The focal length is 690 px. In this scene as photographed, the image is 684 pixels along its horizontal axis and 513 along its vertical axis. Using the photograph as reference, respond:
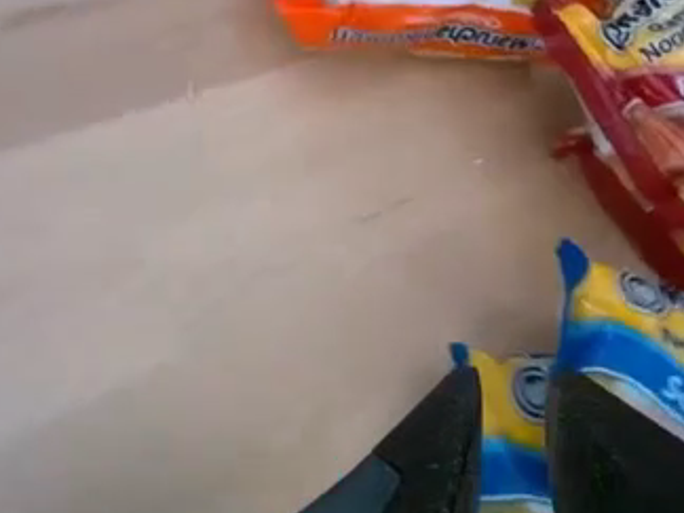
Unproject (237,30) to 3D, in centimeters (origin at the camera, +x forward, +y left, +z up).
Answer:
(30.6, 4.3, 9.7)

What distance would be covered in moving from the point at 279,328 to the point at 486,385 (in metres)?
0.083

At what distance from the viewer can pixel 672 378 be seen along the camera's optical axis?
0.746 ft

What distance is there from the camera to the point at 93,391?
250 mm

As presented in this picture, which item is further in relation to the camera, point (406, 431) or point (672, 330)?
point (672, 330)

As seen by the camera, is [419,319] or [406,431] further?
[419,319]

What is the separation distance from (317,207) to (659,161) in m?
0.142

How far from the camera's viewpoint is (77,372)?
0.824 feet

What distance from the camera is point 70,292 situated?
0.258m

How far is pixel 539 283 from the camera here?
0.309 metres

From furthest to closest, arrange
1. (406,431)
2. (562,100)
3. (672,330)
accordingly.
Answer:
(562,100), (672,330), (406,431)

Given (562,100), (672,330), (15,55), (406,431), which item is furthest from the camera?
(562,100)

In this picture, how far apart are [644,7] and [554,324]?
0.482ft

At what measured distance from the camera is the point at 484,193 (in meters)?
0.315

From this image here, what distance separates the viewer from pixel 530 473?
23.1 centimetres

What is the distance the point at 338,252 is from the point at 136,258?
7.7 cm

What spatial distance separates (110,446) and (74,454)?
0.011 metres

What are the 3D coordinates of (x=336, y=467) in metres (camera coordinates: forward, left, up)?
(0.263, 0.001, -0.081)

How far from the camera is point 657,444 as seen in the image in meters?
0.072

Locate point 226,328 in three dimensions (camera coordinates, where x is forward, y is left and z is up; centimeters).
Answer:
(26.8, 4.2, -2.7)

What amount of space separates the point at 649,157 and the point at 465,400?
0.212m

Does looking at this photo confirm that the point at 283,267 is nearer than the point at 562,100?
Yes

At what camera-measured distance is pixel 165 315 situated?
0.866ft
